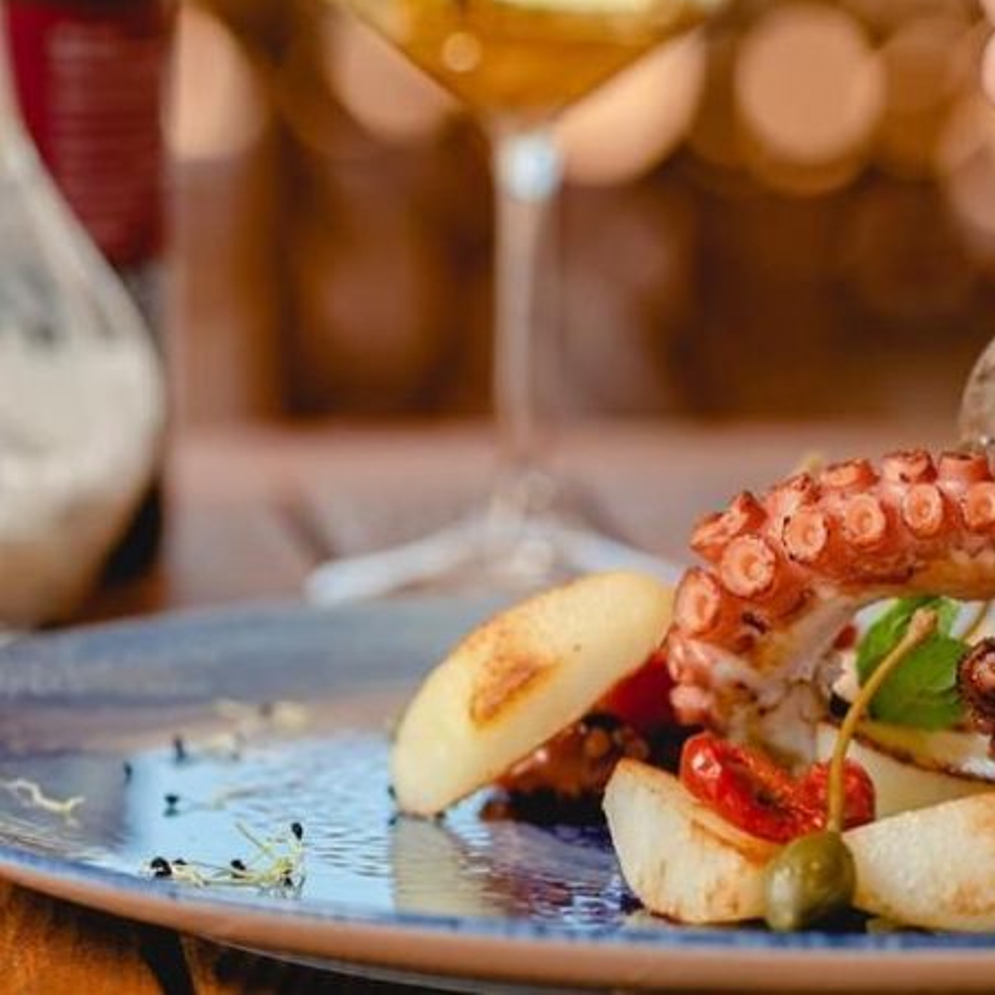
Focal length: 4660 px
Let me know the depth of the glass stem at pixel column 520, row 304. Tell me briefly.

It's about 1164 millimetres away.

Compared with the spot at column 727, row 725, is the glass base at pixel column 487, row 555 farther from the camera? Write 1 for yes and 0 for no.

1

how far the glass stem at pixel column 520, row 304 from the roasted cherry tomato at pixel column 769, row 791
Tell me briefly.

Looks like 471 millimetres.

